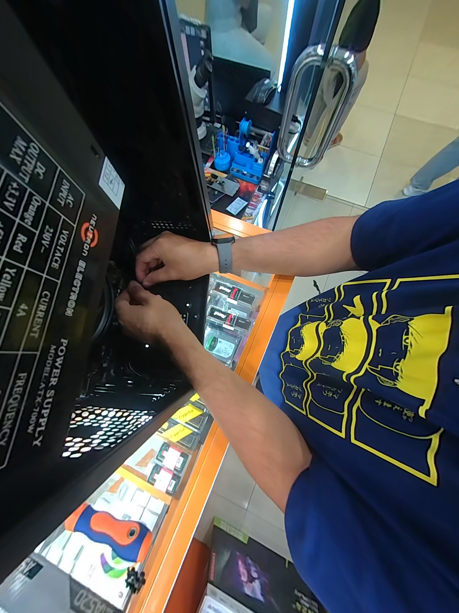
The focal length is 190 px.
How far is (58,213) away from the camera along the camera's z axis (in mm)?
65

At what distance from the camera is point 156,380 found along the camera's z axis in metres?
0.321

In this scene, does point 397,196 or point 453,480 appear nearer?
point 453,480

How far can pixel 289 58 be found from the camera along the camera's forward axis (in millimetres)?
663

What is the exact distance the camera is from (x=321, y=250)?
302 mm

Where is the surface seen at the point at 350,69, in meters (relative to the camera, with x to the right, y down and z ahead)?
(0.315, -0.614, 0.503)

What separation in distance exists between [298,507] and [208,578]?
1.234 metres

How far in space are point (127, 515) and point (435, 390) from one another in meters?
0.812

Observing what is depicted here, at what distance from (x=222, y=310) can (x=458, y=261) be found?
1.635ft

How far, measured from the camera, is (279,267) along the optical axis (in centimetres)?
32.2

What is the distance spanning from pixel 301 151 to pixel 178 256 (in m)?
2.584

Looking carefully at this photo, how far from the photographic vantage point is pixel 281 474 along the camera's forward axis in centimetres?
22.2

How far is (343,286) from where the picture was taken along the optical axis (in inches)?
11.19

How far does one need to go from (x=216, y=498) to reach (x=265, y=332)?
1527 mm

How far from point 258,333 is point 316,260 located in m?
0.154

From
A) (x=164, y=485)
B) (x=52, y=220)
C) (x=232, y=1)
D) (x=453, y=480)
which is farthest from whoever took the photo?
(x=232, y=1)

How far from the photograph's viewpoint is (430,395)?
0.529ft

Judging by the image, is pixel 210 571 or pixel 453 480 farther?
pixel 210 571

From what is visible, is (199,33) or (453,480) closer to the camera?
(453,480)

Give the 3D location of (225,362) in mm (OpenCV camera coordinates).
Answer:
(-15, 228, 791)

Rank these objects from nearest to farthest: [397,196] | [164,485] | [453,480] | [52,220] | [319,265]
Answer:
[52,220]
[453,480]
[319,265]
[164,485]
[397,196]

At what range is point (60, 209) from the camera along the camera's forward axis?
0.065 meters

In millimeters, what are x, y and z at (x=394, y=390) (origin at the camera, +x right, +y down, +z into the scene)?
(154, 78, 180)
